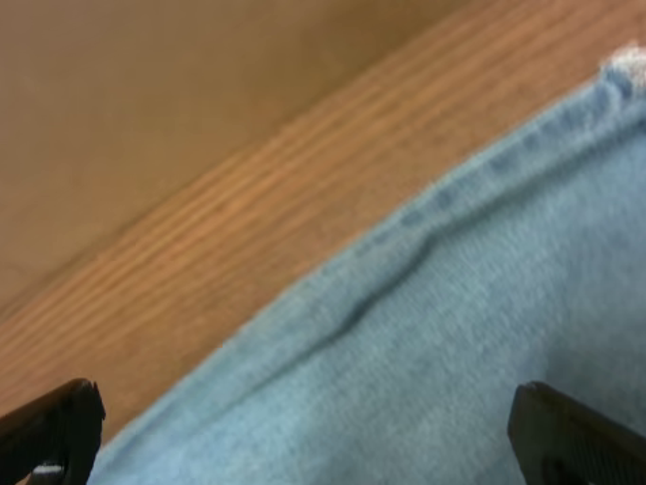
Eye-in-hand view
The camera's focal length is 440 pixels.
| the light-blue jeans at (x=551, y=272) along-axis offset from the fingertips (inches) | 2.8 |
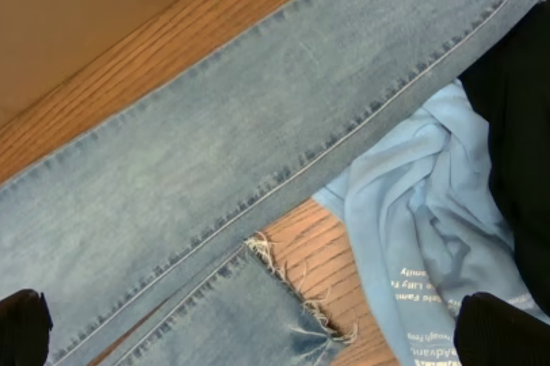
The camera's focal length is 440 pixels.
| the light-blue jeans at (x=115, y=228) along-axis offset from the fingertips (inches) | 11.6 |
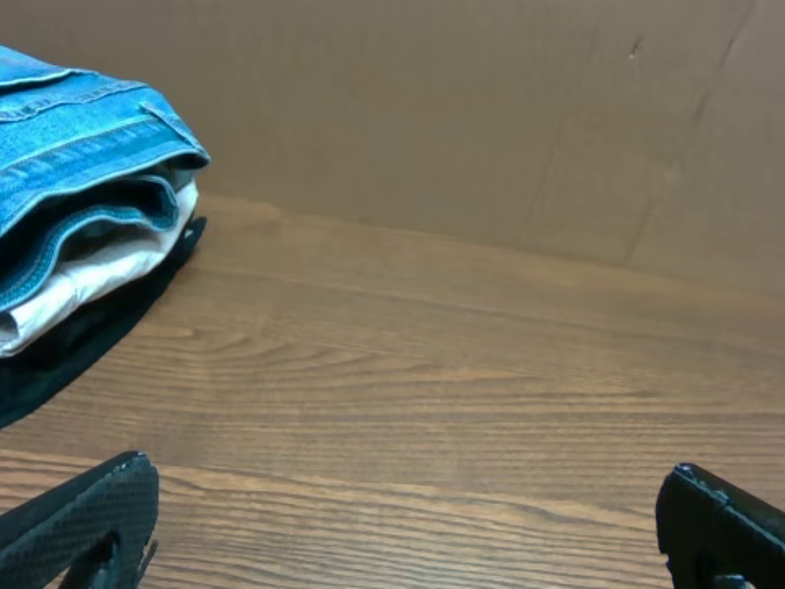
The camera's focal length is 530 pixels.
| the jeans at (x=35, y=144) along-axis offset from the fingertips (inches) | 8.7 |
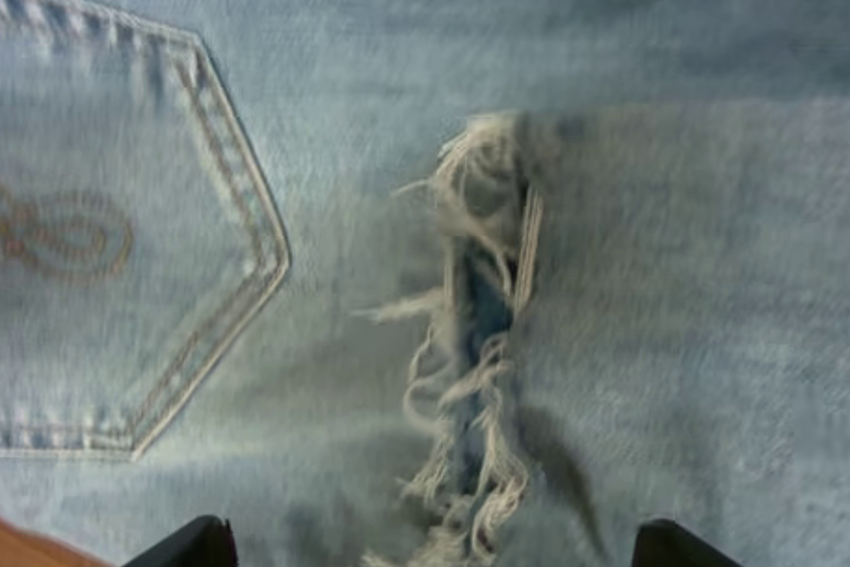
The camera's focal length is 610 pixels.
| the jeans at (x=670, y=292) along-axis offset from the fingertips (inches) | 2.4 |
